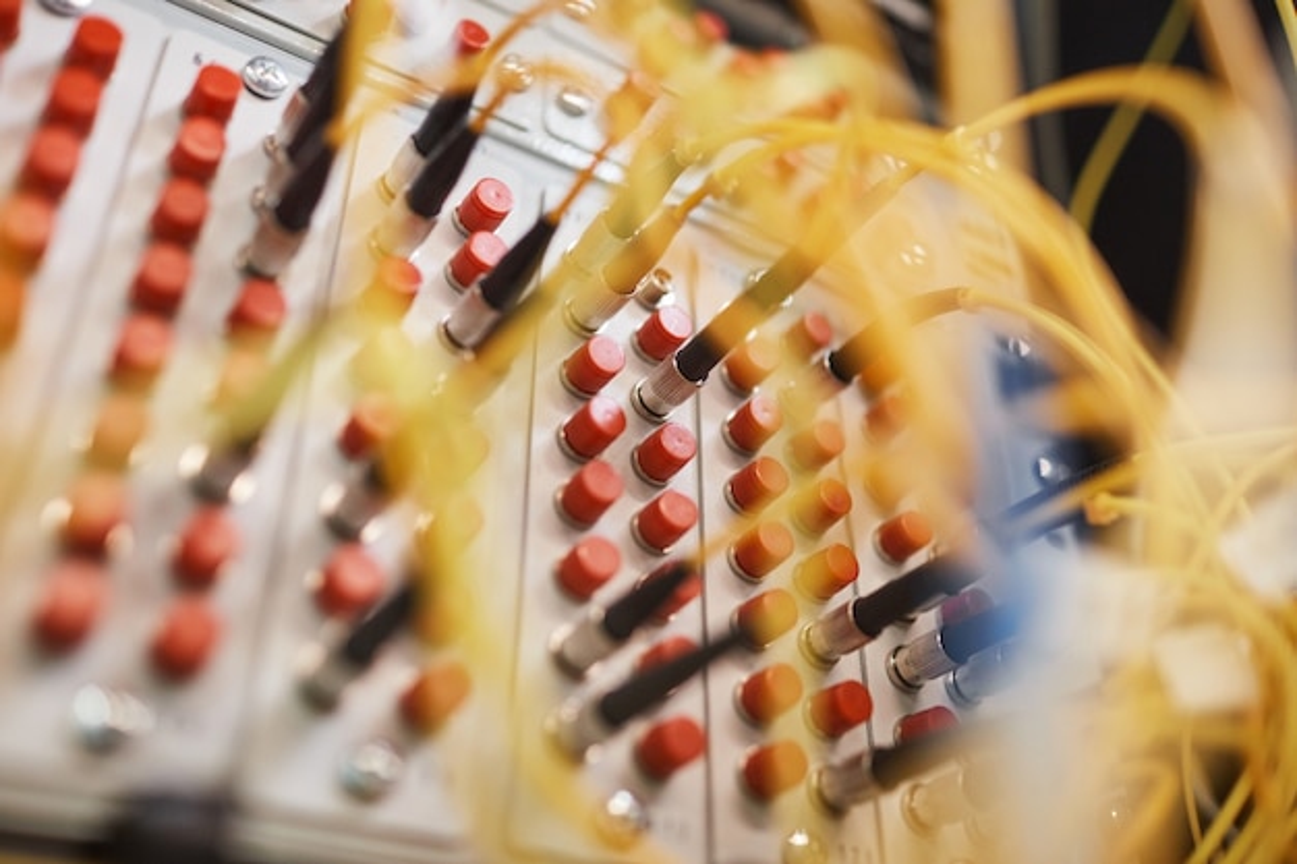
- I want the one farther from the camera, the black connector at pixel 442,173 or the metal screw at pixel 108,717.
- The black connector.
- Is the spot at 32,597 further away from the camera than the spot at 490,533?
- No.
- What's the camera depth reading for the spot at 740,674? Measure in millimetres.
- Approximately 359 mm.
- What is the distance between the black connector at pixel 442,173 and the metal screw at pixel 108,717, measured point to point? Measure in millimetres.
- Approximately 122 mm.
